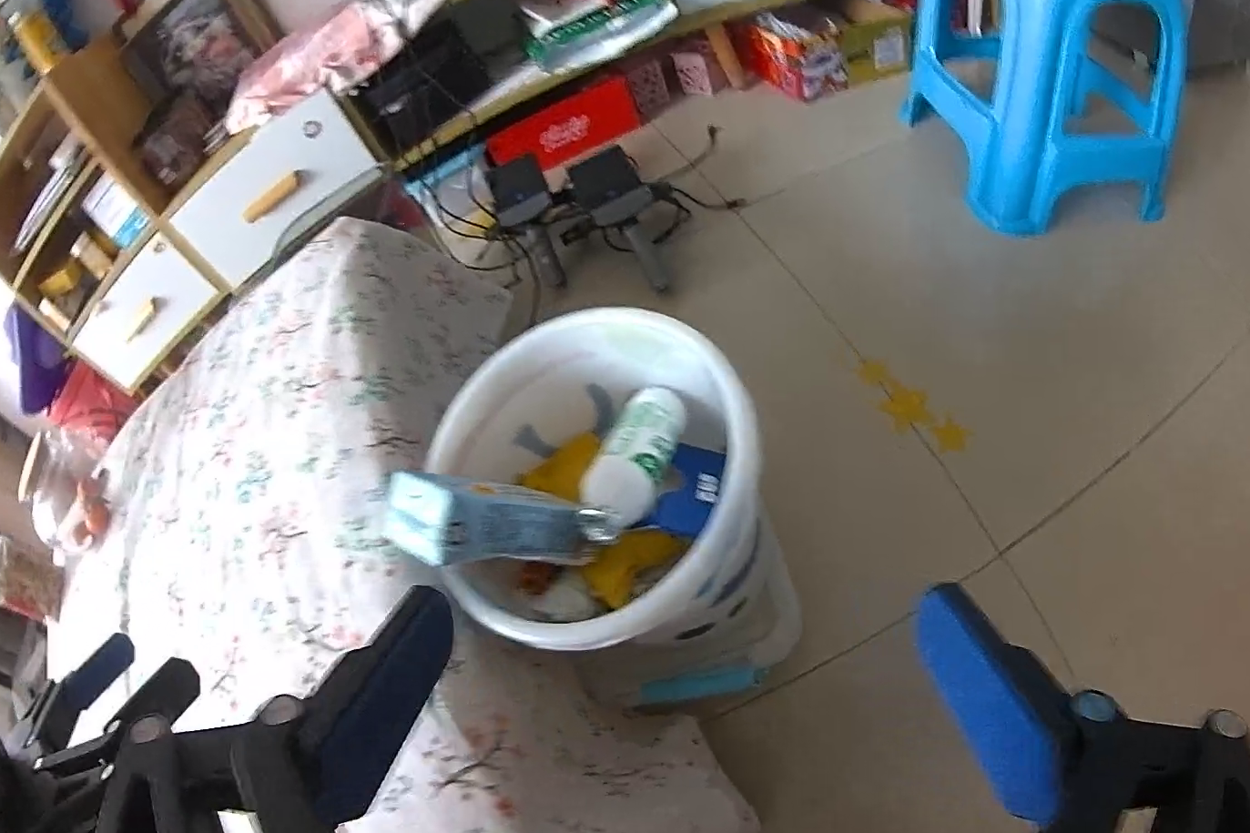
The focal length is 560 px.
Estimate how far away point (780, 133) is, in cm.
86.2
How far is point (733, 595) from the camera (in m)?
0.331
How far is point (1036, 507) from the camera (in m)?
0.493
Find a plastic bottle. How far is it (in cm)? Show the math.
Location: (635, 452)
Endpoints: (606, 436), (667, 468)
Span in the image = √((667 - 606)² + (468 - 436)²) = 69 px
Actual span ≈ 3.9 cm
Depth = focal length × actual span / span in the image = 560 × 3.9 / 69 = 31.7 cm
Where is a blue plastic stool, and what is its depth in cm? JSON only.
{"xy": [1030, 145], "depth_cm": 55.3}
